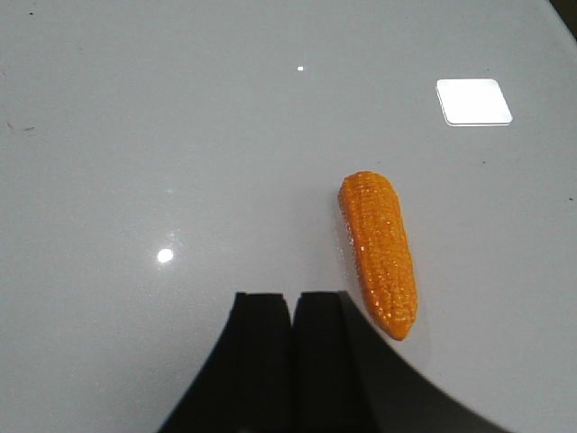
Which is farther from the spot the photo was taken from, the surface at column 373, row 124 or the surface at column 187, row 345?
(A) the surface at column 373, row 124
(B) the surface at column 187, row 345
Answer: (A)
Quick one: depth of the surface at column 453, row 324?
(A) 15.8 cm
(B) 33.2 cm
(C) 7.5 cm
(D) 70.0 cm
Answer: (B)
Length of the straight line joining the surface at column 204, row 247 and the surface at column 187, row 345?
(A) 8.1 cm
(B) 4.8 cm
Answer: (A)
